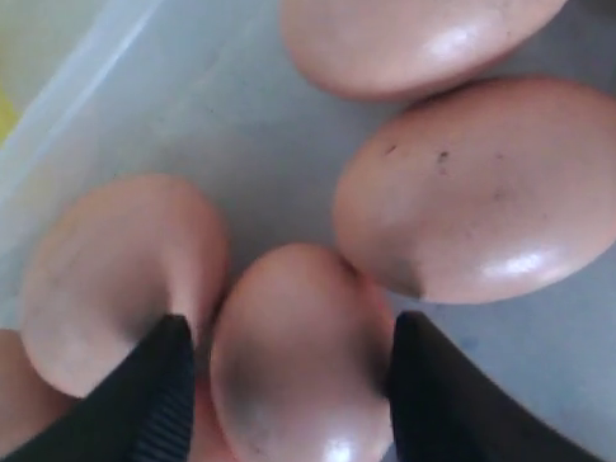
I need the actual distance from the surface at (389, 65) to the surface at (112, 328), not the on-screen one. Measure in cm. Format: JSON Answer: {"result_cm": 7.6}
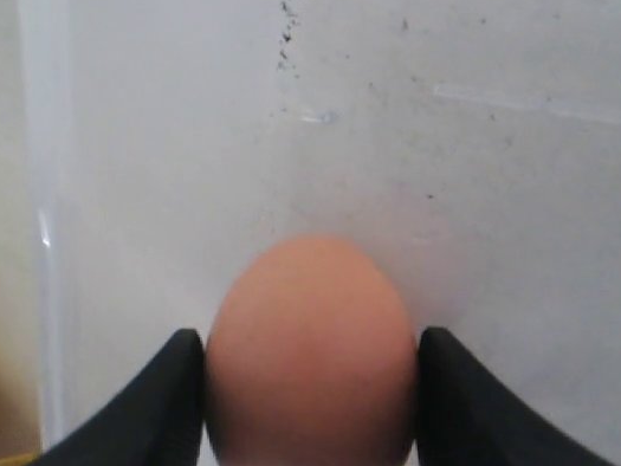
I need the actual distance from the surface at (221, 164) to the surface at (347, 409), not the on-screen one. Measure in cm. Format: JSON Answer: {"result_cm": 7.3}
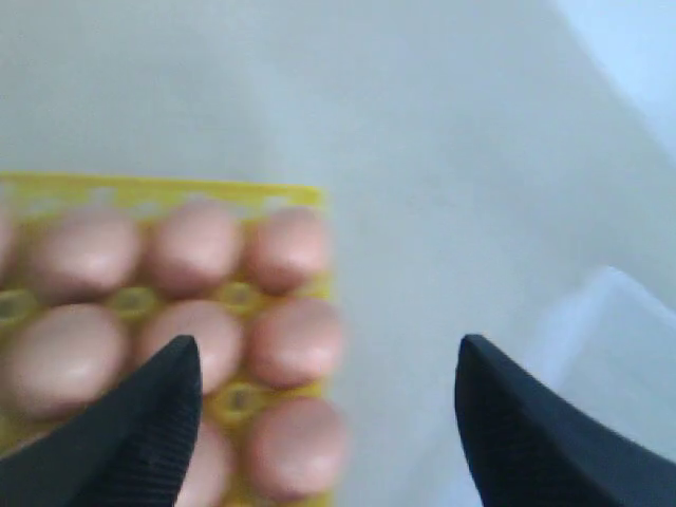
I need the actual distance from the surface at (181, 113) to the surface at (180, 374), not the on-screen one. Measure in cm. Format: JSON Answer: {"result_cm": 28.5}
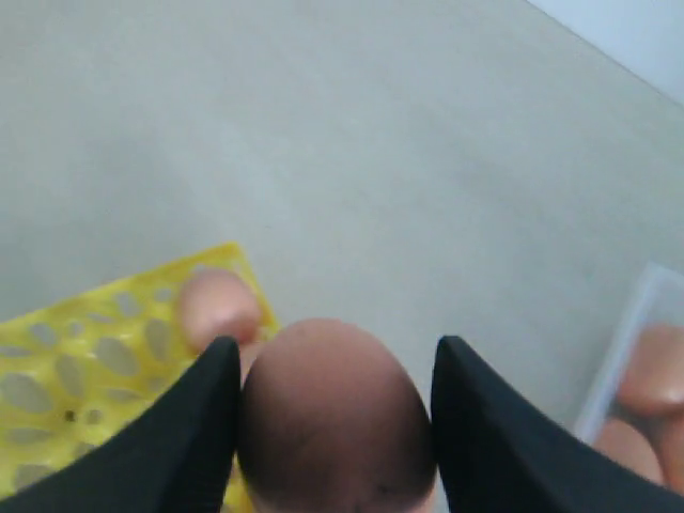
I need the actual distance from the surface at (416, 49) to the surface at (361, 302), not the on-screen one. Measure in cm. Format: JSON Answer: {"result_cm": 27.5}
